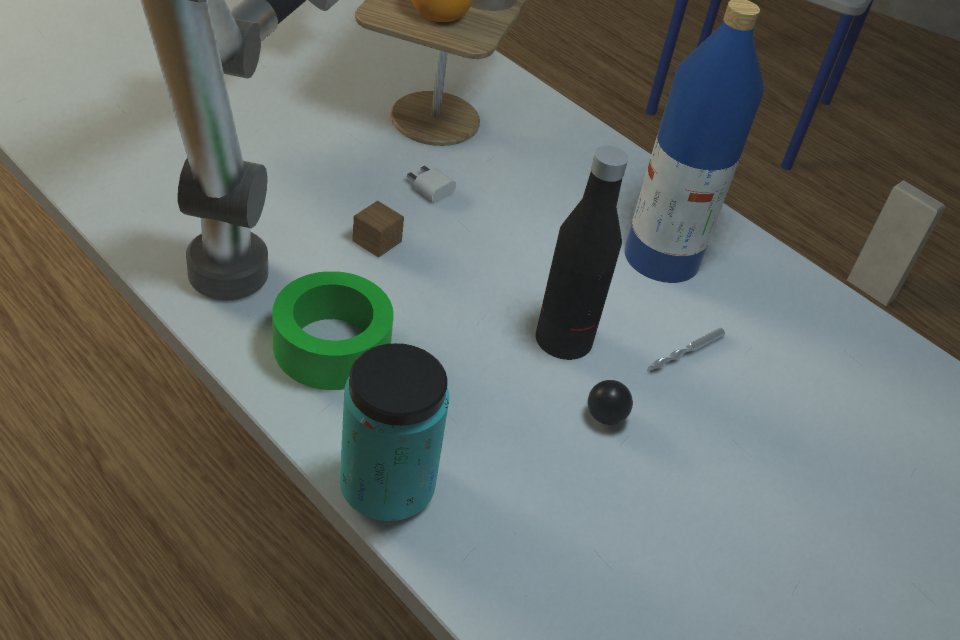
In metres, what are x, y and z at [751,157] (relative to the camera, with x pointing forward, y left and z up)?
(2.690, -0.697, 0.417)

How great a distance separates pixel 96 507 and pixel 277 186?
80.1cm

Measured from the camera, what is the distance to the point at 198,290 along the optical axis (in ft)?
3.461

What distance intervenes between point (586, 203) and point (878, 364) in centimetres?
39.6

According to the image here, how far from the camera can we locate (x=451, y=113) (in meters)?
1.332

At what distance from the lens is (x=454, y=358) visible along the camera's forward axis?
1.041m

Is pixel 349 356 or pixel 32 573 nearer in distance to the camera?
pixel 349 356

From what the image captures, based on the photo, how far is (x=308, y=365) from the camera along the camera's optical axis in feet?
3.185

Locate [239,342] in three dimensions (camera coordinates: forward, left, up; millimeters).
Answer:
(1020, 234, -22)

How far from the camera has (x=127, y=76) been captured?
4.315 feet

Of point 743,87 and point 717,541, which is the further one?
point 743,87

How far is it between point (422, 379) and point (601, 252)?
0.235 metres

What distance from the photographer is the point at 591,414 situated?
99.4 centimetres

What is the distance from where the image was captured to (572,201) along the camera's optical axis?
1.247 m

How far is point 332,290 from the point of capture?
1.030 metres

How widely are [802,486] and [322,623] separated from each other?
900 mm

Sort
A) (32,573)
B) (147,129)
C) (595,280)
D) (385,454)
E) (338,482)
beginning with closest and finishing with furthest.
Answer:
(385,454) → (338,482) → (595,280) → (147,129) → (32,573)
